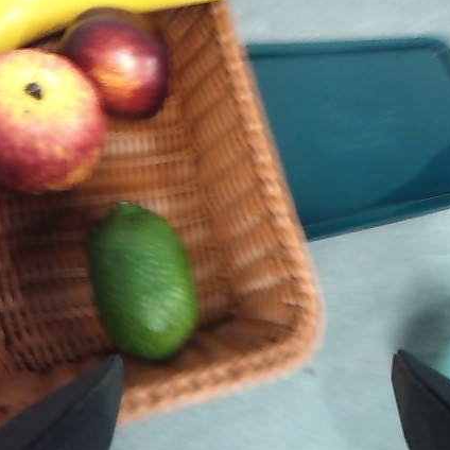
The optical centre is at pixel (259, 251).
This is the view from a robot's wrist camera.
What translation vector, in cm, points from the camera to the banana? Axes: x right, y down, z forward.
-14.0, -12.9, 26.8
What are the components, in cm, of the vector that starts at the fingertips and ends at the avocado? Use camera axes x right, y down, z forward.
-5.9, -1.4, 11.8
